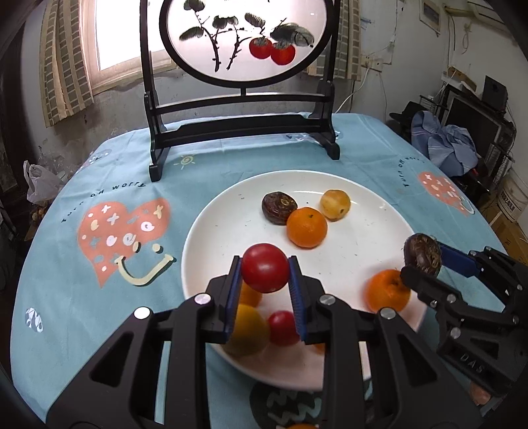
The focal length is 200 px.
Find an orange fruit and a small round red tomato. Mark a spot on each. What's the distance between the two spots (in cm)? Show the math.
Orange fruit: pixel (307, 227), depth ≈ 20.1 cm
Small round red tomato: pixel (264, 267), depth ≈ 10.4 cm
Gap in the image plane ≈ 4.5 cm
Depth gap = 20.1 - 10.4 = 9.7 cm
Straight-line distance = √(gap in the image plane² + depth gap²) = √(4.5² + 9.7²) = 10.7 cm
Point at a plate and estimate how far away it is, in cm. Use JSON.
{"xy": [362, 245], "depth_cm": 22.1}
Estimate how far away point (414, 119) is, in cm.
79.0
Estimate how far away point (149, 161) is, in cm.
35.3
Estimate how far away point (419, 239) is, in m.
0.124
